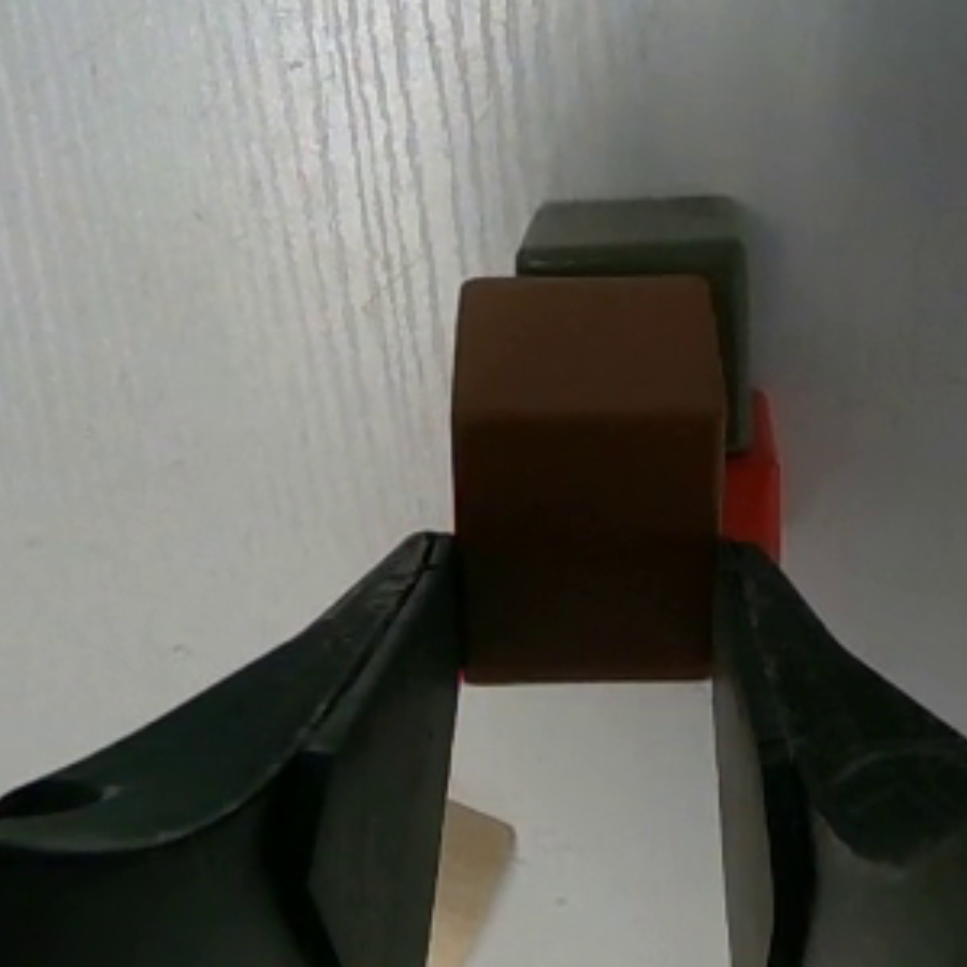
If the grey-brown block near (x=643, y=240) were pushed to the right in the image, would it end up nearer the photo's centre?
No

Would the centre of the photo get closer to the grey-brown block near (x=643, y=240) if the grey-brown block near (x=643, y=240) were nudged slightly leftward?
Yes

